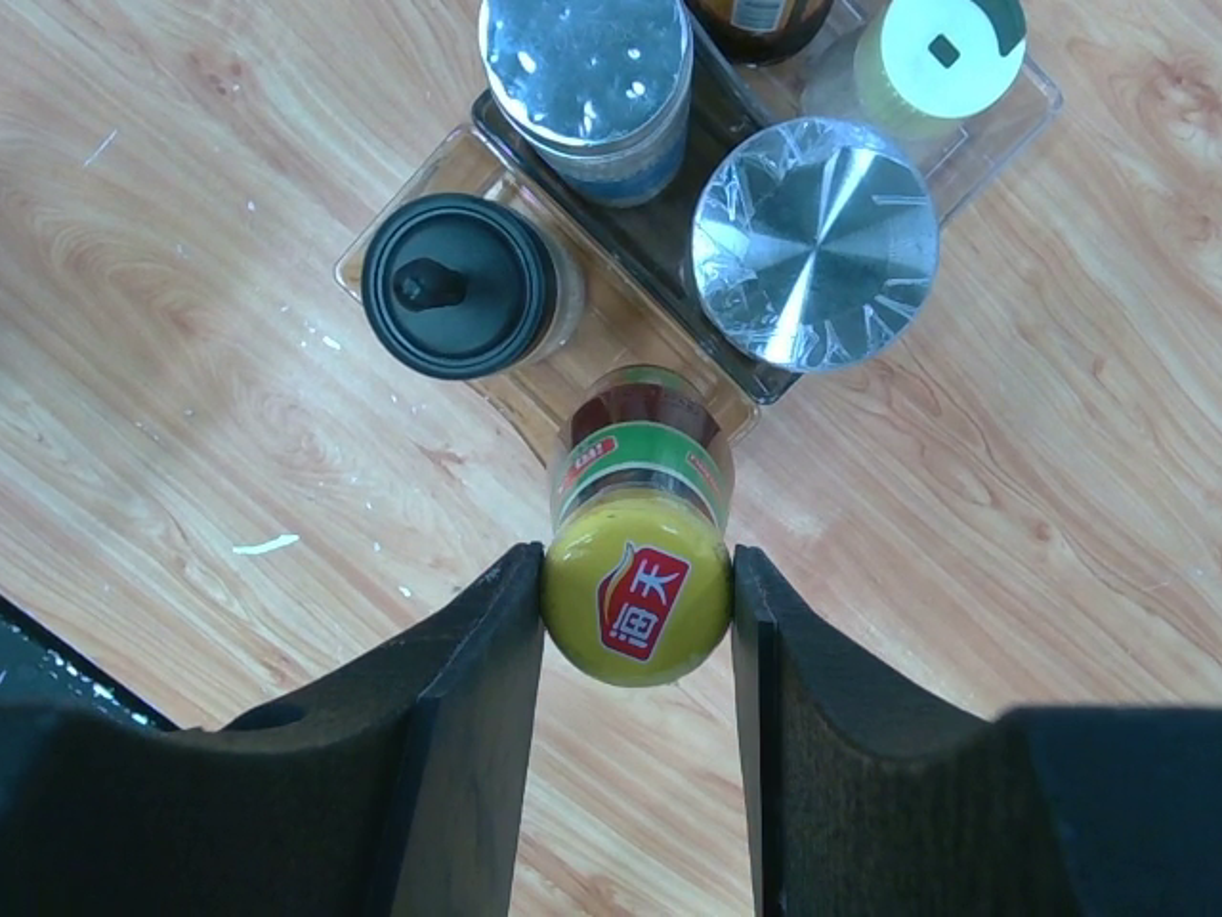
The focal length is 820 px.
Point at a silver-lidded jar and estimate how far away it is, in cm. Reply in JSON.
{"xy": [818, 224], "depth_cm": 22.2}
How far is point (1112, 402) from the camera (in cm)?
39.1
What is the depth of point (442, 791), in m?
0.077
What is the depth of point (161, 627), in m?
0.412
